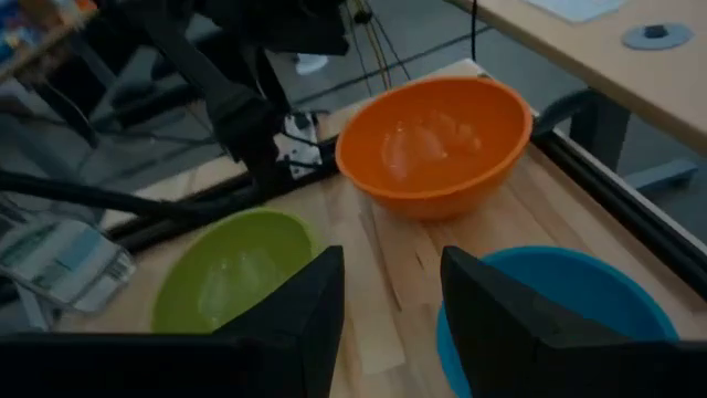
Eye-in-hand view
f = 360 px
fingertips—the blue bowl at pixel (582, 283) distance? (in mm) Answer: Distance is 253 millimeters.
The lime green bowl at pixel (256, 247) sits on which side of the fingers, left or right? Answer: Looks like left.
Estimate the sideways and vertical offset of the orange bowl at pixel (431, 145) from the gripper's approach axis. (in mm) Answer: The in-plane displacement from the gripper axis to the orange bowl at pixel (431, 145) amounts to 97 millimeters to the right and 51 millimeters down.
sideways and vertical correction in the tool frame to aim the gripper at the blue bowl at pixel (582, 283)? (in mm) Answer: In the tool frame, pointing the fingers straight at the blue bowl at pixel (582, 283) calls for a shift of 173 millimeters to the right and 108 millimeters down.
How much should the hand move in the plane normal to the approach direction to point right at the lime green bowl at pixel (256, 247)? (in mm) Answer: Move 134 millimeters to the left and 156 millimeters down.
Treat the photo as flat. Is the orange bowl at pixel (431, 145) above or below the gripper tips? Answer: The orange bowl at pixel (431, 145) appears above the gripper tips in the photo.
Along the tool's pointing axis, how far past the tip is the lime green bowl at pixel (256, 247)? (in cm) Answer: 30.2 centimeters in the pointing direction.
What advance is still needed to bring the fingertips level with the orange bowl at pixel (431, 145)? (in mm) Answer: 413 millimeters or so.
